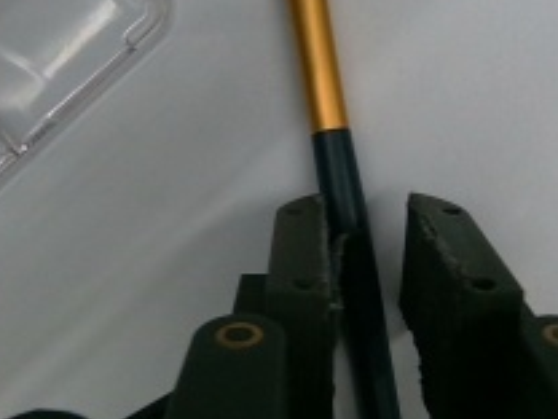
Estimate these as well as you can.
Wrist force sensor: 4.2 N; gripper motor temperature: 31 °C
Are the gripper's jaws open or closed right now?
Open, with a gap between them

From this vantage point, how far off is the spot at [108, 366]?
0.111 m

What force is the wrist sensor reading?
The wrist force sensor reads 4.2 N.

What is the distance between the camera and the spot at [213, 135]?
0.112 m

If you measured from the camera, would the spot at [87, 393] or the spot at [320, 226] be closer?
the spot at [320, 226]

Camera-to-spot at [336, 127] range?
0.106 m

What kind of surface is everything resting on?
A plain, pale grey-white surface

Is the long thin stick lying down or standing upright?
It is lying down flat on the surface.

